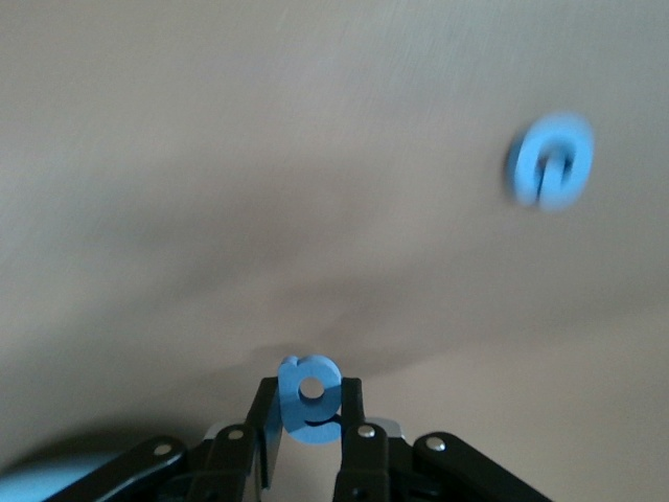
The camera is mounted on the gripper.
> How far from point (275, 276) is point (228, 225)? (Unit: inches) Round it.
1in.
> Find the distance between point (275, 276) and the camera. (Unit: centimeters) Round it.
17cm.
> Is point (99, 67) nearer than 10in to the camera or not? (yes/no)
Yes.
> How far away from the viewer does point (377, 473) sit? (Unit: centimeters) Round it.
9cm.
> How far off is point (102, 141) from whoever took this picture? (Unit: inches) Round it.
6in.
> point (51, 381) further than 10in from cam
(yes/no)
No.
